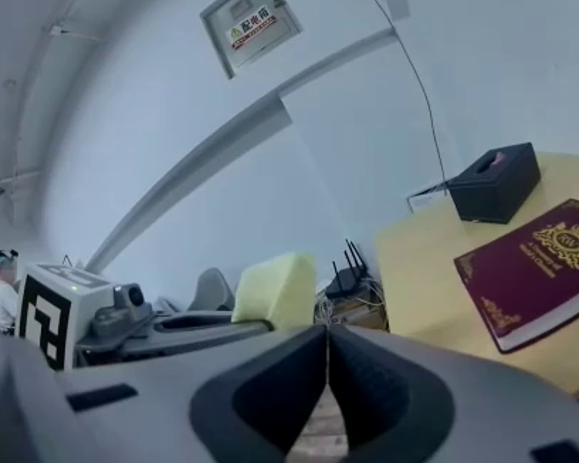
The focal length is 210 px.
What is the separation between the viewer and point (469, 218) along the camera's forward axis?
37.4 cm

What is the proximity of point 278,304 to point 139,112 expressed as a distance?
1.742 m

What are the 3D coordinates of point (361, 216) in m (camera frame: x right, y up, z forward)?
(0.378, 0.078, 1.083)

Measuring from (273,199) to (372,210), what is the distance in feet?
1.906

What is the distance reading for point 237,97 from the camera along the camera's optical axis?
3.311 ft

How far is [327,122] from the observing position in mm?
969

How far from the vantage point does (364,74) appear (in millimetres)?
835

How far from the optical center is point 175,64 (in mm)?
1074

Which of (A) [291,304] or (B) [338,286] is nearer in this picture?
(A) [291,304]

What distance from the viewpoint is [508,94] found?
374 millimetres

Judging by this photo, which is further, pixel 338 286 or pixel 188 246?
pixel 188 246

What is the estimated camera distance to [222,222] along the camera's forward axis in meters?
1.433

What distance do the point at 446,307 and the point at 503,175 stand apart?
276 mm

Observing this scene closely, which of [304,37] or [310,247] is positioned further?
[310,247]

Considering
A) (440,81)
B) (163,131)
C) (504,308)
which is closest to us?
(504,308)

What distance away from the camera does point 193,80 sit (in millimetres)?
1065

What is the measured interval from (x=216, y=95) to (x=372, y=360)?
1333mm

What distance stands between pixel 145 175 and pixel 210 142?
58.1 centimetres

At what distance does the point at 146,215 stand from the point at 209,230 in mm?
644

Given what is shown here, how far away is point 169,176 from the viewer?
1.380 meters

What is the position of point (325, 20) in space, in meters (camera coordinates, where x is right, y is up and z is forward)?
(0.132, 1.015, 0.752)

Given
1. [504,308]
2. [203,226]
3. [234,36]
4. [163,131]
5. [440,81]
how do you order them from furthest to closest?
[203,226], [163,131], [234,36], [440,81], [504,308]

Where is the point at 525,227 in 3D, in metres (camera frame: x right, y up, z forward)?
(0.336, -0.001, 0.196)
